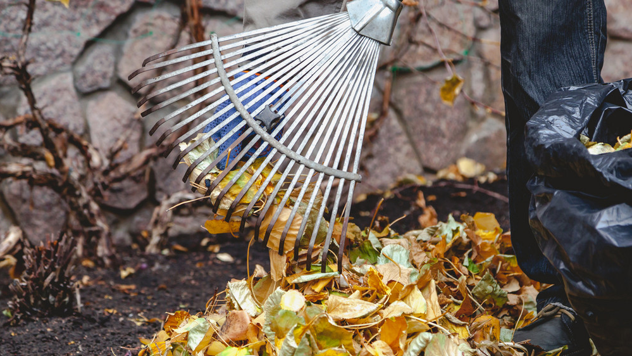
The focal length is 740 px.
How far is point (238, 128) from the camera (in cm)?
104.0
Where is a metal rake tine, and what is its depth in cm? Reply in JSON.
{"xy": [338, 135], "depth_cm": 105.4}
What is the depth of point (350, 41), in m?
1.093
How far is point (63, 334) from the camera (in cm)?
128.3
